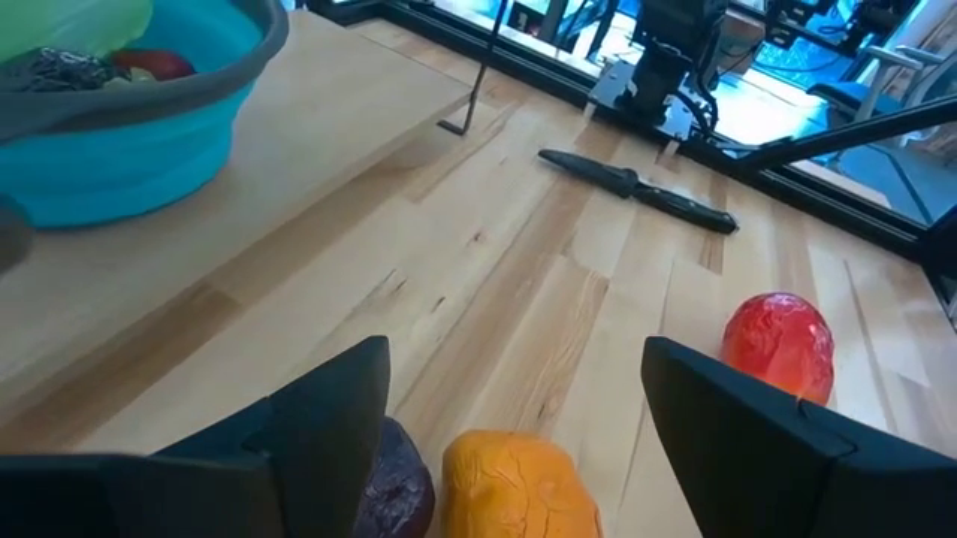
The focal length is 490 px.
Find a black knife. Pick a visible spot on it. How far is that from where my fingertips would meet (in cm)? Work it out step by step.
Where the fingertips would meet: at (526, 359), depth ≈ 11.0 cm
Black knife: at (619, 180), depth ≈ 46.5 cm
Ahead = object depth - fingertip depth = 46.5 - 11.0 = 35.5 cm
Right of the fingertips ≈ 12.2 cm
Down from the fingertips ≈ -11.0 cm
Straight-line distance = √(ahead² + right² + down²) = √(35.5² + 12.2² + (-11.0)²) = 39.1 cm
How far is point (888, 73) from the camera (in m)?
2.452
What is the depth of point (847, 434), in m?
0.063
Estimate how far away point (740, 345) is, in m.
0.298
